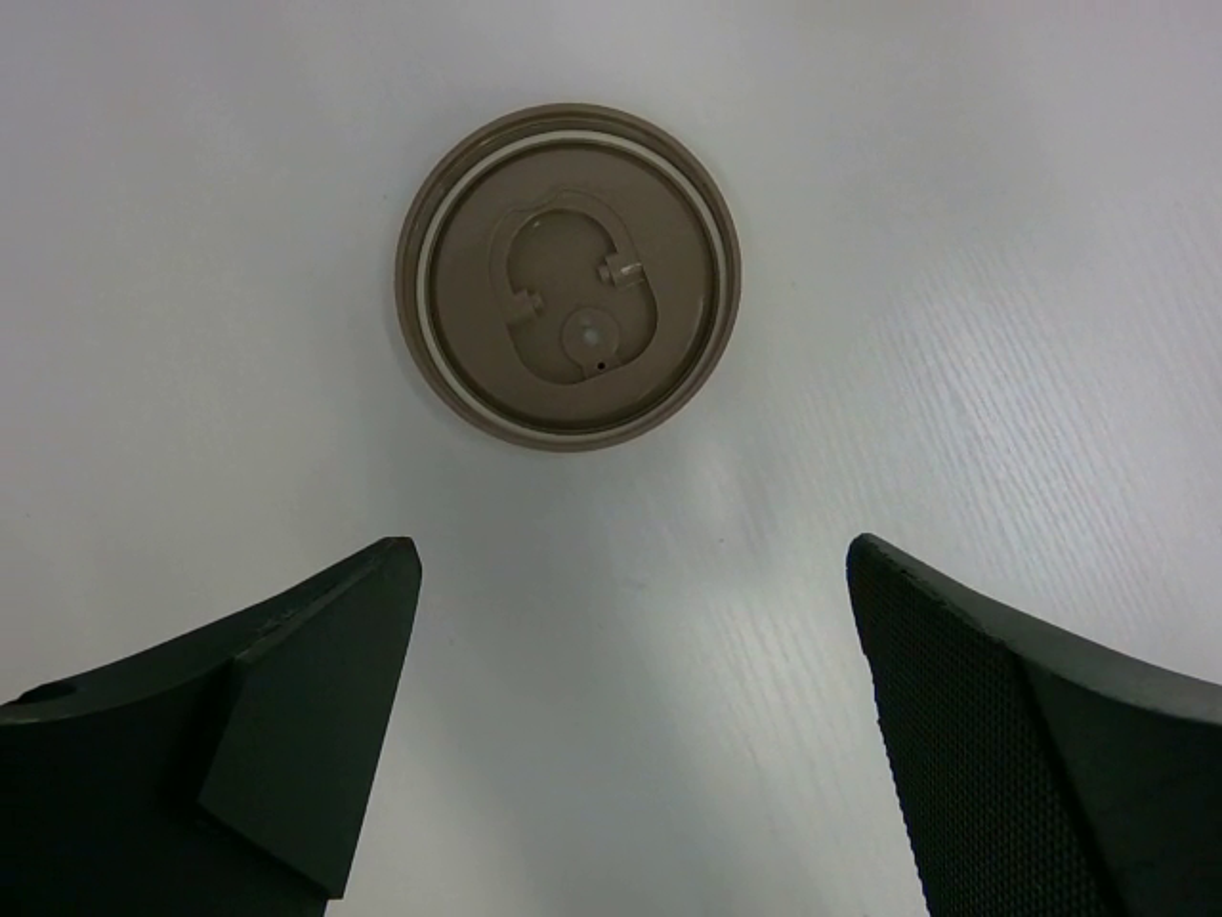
Input: Is the brown lid's width under 200 millimetres?
Output: yes
Input: How far from the camera would you say the brown lid is? A rough figure will do. Tell me briefly.
Output: That's 255 millimetres.
